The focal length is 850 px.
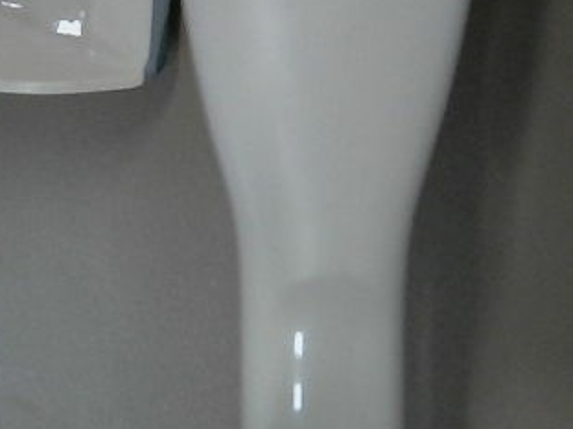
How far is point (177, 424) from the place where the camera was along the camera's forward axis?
242mm

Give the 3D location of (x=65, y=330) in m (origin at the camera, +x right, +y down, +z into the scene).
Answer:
(-0.070, 0.037, 0.268)

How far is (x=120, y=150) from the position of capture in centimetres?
23.7

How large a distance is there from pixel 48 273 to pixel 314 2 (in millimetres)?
178

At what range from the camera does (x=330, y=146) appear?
0.12 metres

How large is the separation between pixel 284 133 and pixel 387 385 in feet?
0.12

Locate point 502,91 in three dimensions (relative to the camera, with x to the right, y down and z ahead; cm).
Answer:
(4.1, -2.4, 16.5)

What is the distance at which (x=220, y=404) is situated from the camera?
23.0 centimetres

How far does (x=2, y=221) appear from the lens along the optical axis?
279mm

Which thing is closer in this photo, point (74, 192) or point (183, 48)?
point (183, 48)

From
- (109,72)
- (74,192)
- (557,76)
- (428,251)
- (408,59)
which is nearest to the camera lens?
(408,59)

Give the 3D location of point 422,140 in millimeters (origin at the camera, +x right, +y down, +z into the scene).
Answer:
(20, -11, 124)

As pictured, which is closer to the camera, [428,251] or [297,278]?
[297,278]

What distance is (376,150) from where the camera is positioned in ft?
0.40

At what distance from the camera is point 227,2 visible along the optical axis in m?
0.12

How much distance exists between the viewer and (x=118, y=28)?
210 millimetres

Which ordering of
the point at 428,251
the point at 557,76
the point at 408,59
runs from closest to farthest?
the point at 408,59 < the point at 557,76 < the point at 428,251

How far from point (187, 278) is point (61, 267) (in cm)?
5.5

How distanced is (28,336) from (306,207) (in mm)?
188

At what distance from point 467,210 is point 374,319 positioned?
0.06 metres

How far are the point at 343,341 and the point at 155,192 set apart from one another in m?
0.12

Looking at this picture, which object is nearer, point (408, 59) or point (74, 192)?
point (408, 59)

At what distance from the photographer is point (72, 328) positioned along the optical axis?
26.5cm
